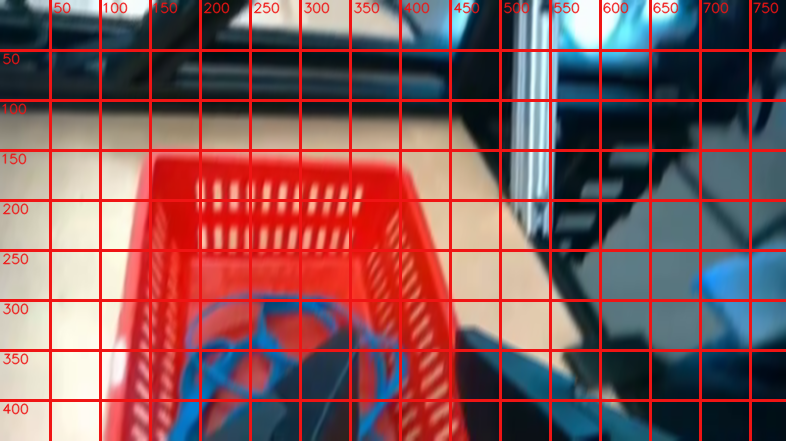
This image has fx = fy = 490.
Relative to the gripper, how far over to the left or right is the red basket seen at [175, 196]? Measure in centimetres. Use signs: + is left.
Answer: +9.1
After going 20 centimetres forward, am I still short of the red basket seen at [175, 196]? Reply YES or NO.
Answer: NO
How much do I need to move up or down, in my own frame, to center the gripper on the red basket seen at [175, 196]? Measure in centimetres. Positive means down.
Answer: -1.6
